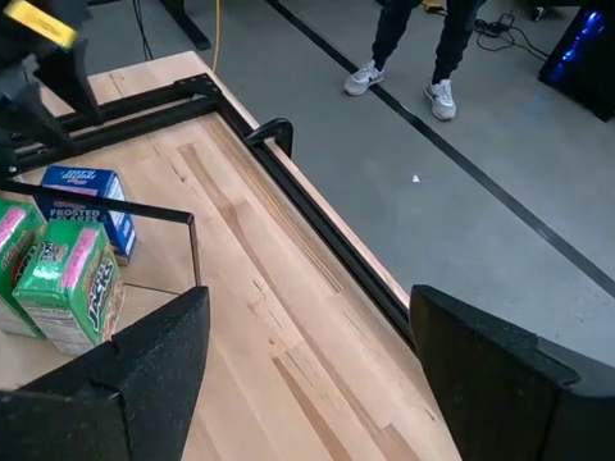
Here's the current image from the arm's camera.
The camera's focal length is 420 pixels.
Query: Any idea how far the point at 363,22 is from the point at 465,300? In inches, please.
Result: 77.1 in.
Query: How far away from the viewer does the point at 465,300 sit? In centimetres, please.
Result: 152.6 cm.
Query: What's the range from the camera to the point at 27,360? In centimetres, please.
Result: 36.6 cm.
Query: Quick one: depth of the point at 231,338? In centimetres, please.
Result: 45.5 cm.
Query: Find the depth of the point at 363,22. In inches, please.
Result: 105.4 in.
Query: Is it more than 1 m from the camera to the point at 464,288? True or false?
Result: True.
